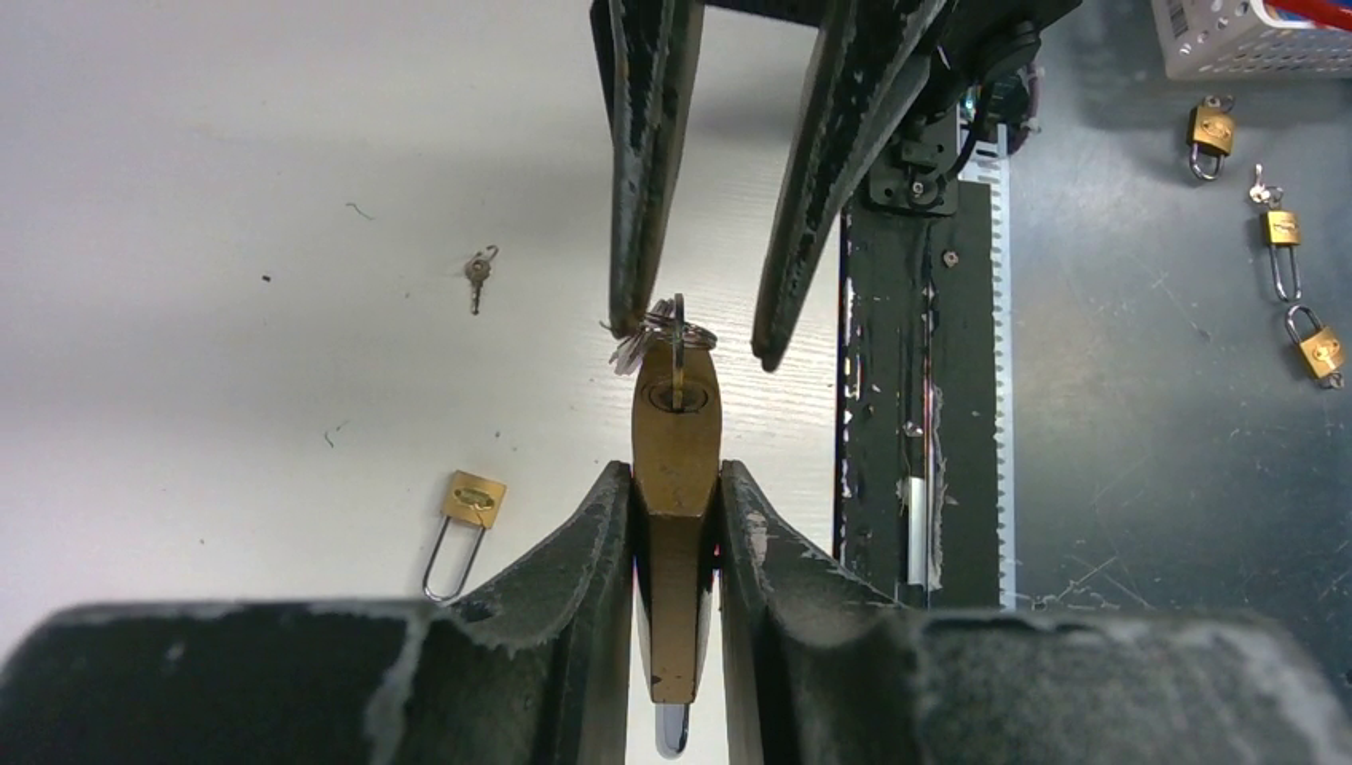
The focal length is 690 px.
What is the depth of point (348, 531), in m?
0.384
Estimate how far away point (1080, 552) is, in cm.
47.7
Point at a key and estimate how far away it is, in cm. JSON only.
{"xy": [480, 263], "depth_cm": 41.8}
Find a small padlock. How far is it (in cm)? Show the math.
Pixel: (1209, 123)
Edges: (1205, 180), (1215, 98)
Apparent size = √((1215 - 1205)² + (180 - 98)²) = 83 px
Actual size ≈ 6.9 cm
Distance from the camera = focal length × actual size / apparent size = 690 × 6.9 / 83 = 57.4 cm
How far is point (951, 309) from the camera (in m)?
0.482
